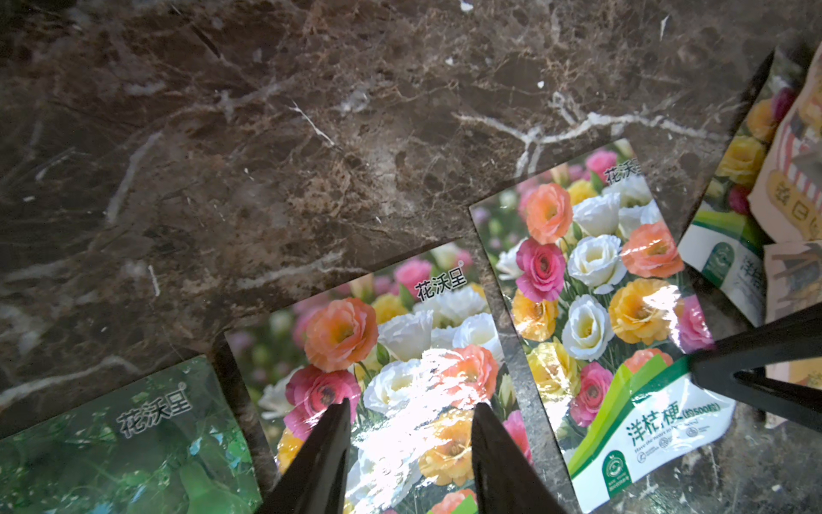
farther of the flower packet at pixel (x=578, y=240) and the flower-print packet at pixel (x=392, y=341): flower packet
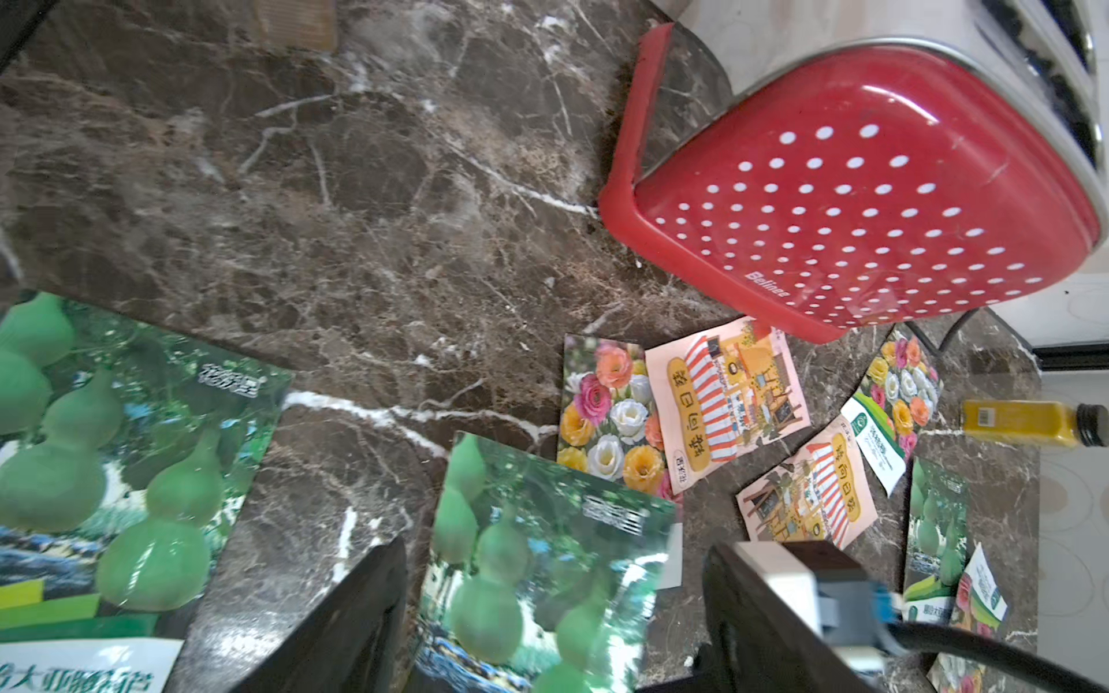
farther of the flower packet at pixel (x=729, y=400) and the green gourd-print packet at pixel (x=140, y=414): flower packet
